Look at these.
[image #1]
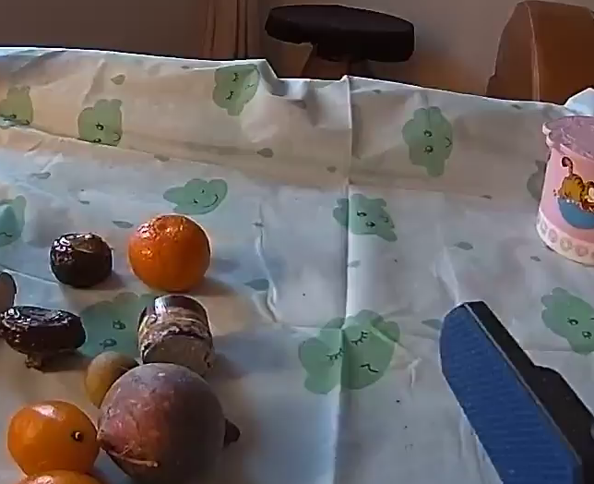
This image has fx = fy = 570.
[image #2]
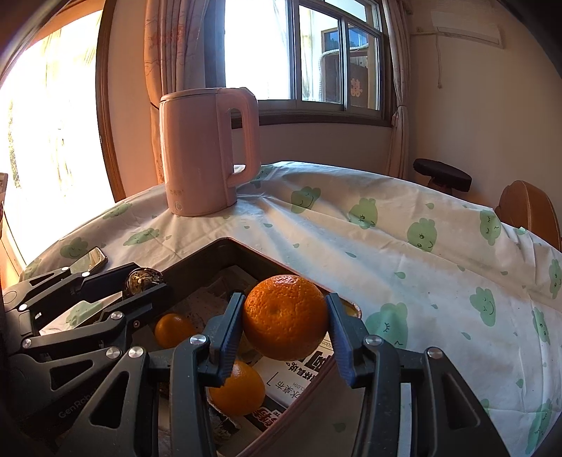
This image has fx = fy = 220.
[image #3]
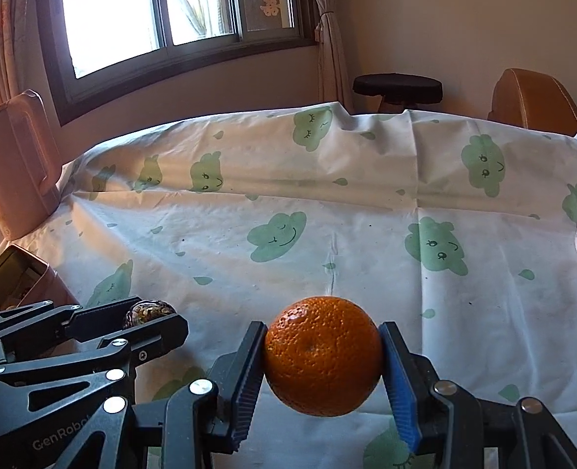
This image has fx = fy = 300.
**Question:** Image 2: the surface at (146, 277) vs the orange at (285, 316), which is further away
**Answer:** surface at (146, 277)

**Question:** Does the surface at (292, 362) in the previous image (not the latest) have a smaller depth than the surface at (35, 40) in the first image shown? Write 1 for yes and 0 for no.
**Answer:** 1

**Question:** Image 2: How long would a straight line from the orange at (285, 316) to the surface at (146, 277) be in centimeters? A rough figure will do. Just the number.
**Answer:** 10

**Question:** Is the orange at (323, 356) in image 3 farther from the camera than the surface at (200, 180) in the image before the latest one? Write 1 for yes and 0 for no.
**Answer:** 0

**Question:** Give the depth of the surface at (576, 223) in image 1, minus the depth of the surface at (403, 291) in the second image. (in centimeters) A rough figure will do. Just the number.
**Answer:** 18

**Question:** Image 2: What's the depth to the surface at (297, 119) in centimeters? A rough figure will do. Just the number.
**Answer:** 119

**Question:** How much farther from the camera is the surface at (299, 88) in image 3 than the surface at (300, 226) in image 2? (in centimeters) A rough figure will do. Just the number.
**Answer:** 166

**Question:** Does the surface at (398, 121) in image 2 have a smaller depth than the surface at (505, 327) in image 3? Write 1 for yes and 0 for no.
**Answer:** 0

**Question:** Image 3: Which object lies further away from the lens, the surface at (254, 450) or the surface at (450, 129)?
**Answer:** surface at (450, 129)

